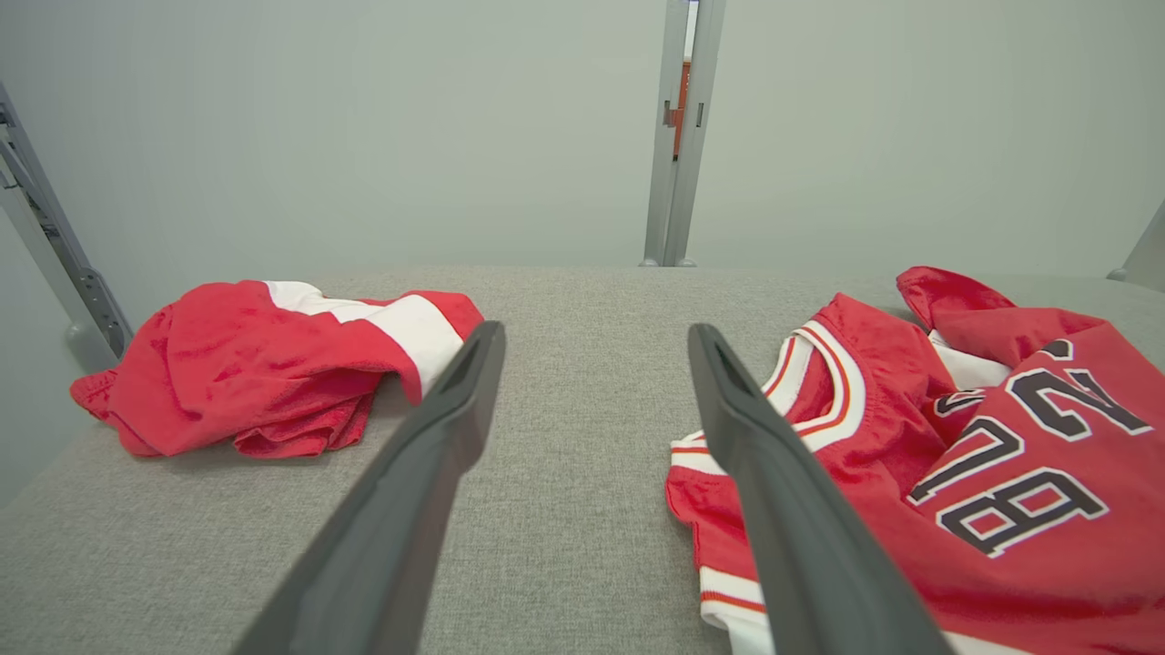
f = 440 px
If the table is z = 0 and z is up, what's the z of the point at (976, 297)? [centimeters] It's 2.2 centimetres up.
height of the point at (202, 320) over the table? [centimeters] It's 3.7 centimetres up.
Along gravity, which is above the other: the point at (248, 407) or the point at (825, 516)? The point at (825, 516) is higher.
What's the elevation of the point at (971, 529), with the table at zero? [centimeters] Its height is 1.6 centimetres.
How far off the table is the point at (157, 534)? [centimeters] It's 0.0 centimetres up.
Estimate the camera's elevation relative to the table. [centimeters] The camera is at 20.2 centimetres.
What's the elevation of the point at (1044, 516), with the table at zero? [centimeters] It's 2.4 centimetres up.
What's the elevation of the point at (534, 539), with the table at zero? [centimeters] It's 0.0 centimetres up.
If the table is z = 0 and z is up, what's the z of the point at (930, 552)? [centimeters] Its height is 2.6 centimetres.
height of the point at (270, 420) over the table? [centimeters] Its height is 3.1 centimetres.
